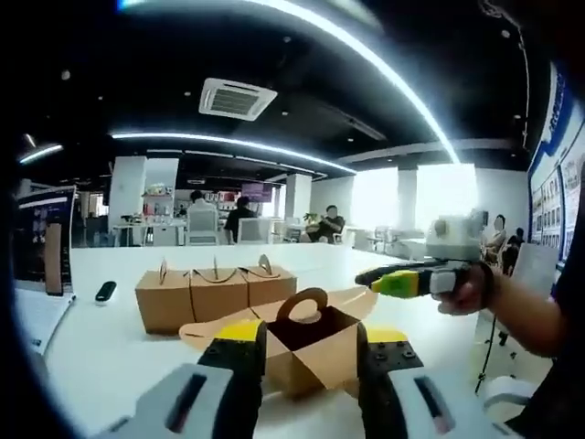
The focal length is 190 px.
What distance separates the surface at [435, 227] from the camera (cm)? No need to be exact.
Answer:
22 cm
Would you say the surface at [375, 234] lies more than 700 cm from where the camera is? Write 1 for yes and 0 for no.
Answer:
0
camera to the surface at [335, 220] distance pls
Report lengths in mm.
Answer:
3782 mm
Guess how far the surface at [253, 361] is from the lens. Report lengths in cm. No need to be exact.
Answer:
7 cm
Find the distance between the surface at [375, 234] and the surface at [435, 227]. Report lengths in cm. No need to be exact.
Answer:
484 cm
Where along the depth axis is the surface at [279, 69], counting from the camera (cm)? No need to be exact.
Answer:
165 cm
